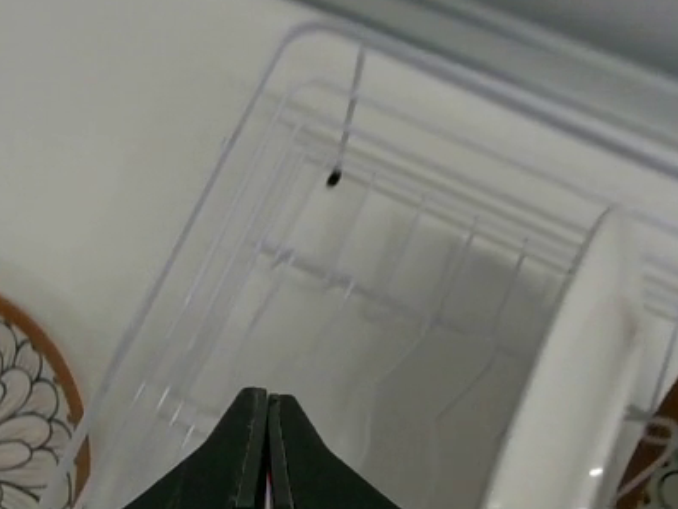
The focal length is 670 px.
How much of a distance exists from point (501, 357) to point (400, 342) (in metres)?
0.057

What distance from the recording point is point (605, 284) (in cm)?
21.7

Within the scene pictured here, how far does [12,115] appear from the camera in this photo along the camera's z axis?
40.3 centimetres

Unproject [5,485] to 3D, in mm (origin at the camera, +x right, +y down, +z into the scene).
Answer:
(-177, 123, 333)

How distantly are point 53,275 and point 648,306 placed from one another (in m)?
0.342

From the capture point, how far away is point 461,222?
1.326 feet

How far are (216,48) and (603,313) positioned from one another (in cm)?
30.3

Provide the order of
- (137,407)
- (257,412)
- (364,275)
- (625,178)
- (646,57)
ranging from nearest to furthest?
(257,412) < (137,407) < (364,275) < (625,178) < (646,57)

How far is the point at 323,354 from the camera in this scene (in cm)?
37.5

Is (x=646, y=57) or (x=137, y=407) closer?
(x=137, y=407)

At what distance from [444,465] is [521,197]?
6.43 inches

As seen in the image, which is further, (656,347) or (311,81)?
(311,81)

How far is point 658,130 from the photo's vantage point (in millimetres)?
440

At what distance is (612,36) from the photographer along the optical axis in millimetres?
466

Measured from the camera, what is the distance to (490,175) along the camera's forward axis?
41.6 cm

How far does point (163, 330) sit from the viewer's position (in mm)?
372

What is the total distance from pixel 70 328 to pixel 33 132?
12.6cm

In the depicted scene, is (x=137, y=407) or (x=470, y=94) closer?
(x=137, y=407)

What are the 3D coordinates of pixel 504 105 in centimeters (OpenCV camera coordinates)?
(10.0, -9.1, 43.1)

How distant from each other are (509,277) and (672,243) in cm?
9.9

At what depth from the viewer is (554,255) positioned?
0.402 meters

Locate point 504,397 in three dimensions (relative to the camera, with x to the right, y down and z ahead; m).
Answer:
(0.091, 0.079, 0.376)

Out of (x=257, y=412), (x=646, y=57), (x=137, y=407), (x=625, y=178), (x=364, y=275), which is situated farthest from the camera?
(x=646, y=57)
